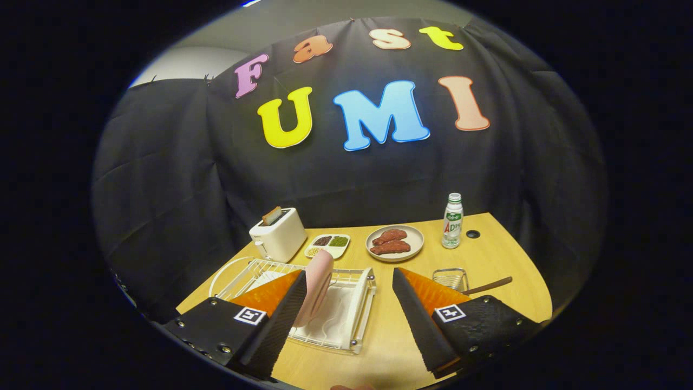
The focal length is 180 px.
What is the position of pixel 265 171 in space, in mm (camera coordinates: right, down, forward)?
(-421, -168, 777)

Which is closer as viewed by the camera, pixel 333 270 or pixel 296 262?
pixel 333 270

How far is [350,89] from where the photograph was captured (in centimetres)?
58.1

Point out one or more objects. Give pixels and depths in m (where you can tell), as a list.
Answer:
- white wire dish rack (362, 317)
- white bottle (452, 221): 0.432 m
- pink plate (317, 281)
- white toaster (279, 234): 0.555 m
- small divided sauce dish (327, 245): 0.614 m
- small wire basket (450, 278)

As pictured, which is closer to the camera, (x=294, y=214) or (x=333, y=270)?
(x=333, y=270)

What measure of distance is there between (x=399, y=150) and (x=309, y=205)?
1.557ft

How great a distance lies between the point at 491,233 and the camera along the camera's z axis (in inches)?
18.37

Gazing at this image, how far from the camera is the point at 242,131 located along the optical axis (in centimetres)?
72.1

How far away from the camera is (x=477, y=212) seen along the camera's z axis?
0.65 m

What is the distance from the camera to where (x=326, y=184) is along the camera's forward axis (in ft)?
2.44

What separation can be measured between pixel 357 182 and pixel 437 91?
1.836ft

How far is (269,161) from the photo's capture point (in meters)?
0.75

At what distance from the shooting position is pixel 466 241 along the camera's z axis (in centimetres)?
47.8

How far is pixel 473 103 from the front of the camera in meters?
0.49

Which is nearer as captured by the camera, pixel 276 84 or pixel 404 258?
pixel 404 258

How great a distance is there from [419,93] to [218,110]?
3.593 feet

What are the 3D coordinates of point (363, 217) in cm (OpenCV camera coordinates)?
(5.0, 7.5, 76.2)

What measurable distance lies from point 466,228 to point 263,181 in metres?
0.92
